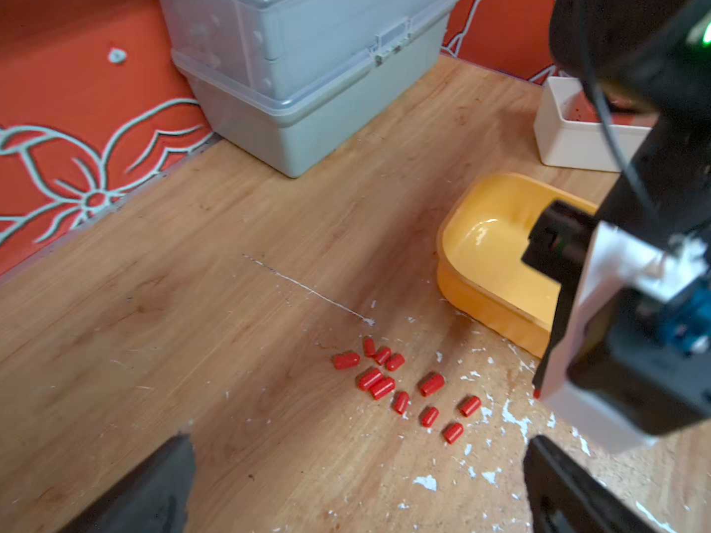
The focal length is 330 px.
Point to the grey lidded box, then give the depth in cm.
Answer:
(310,75), 38.1 cm

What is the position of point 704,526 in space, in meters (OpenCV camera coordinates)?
(0.265, 0.185, 0.258)

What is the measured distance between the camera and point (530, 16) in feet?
2.020

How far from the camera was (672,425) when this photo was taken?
9.2cm

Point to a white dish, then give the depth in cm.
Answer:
[563,137], 44.5 cm

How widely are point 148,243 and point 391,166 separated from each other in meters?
0.334

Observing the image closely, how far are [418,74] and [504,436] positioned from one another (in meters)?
0.557

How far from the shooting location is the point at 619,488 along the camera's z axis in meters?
0.272

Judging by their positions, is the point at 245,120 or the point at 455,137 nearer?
the point at 245,120

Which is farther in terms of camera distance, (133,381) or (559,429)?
(133,381)

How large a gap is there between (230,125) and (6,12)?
0.222 metres

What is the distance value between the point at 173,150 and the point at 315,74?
0.260 m

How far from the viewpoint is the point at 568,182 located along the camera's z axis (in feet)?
1.539

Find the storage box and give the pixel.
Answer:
(450,241)

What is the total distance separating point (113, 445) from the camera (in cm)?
28.7

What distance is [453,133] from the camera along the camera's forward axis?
1.730ft

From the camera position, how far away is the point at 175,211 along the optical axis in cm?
43.5

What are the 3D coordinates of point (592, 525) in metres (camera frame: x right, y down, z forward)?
(0.047, 0.048, 0.068)

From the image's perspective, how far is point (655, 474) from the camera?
0.277m

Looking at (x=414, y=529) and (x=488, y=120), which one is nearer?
(x=414, y=529)
